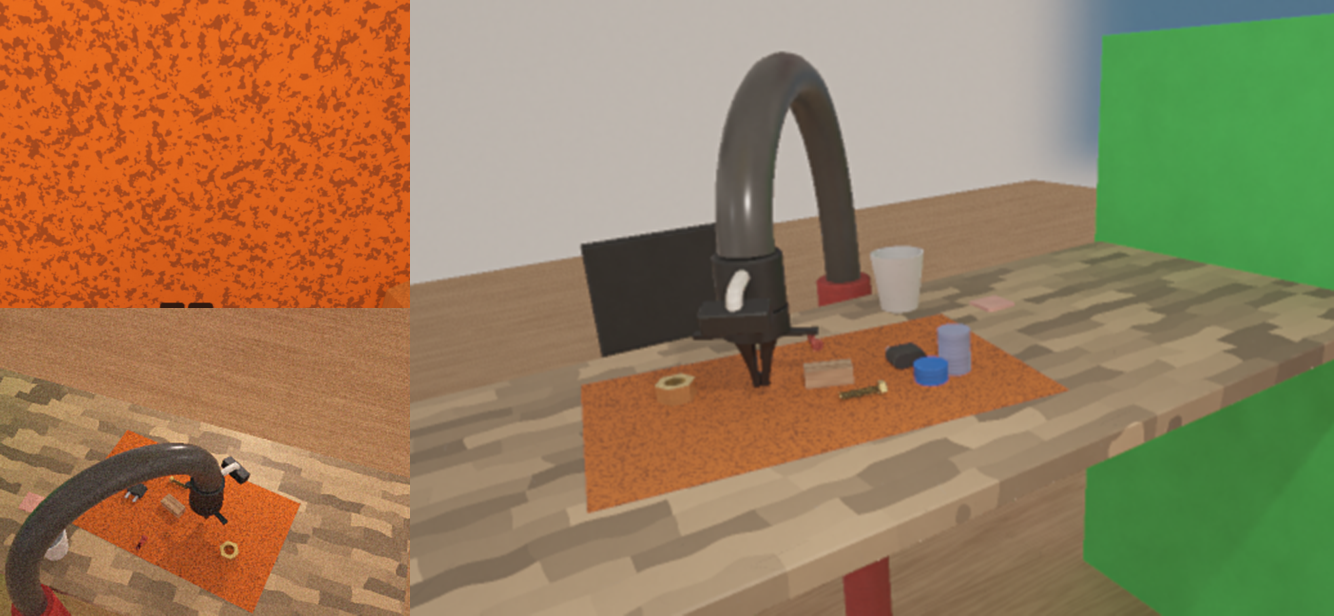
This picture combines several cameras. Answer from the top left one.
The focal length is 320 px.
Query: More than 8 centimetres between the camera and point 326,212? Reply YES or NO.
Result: YES.
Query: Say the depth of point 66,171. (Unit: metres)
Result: Around 0.114 metres.
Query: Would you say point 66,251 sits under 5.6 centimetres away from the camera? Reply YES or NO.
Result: NO.
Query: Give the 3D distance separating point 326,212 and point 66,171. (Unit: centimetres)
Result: Around 9.8 centimetres.
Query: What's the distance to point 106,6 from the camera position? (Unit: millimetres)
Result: Around 102 millimetres.
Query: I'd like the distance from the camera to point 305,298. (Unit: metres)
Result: Around 0.134 metres.
